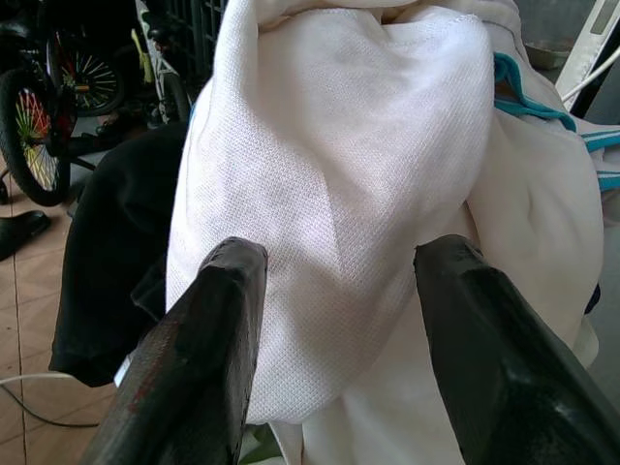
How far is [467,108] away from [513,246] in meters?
0.06

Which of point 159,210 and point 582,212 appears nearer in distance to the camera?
point 582,212

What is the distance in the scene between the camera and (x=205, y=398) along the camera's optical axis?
5.7cm

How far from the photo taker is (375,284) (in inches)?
4.15

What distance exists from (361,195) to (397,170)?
0.01 metres

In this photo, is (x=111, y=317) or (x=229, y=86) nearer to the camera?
(x=229, y=86)

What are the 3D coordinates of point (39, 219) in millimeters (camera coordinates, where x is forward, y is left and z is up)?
(1236, 852, 24)

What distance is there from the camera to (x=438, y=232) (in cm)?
11.8

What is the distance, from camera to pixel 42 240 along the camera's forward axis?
4.070 ft

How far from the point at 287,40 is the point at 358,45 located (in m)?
0.03

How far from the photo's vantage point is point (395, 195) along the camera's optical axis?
0.11 meters

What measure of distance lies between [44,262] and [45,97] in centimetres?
54.4

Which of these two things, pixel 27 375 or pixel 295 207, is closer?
pixel 295 207

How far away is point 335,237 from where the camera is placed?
0.10m

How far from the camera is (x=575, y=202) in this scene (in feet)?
0.57

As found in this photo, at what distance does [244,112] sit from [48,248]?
1.35 meters

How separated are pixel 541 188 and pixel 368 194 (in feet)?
0.36

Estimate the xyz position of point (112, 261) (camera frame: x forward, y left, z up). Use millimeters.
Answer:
(256, 128, -22)

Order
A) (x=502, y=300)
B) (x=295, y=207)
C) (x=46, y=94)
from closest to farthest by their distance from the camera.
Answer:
(x=502, y=300) < (x=295, y=207) < (x=46, y=94)

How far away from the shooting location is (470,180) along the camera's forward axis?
12.2 cm

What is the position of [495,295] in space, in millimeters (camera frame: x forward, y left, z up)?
(69, -33, -12)

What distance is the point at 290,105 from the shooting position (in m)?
0.14

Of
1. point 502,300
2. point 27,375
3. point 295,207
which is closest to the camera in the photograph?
point 502,300
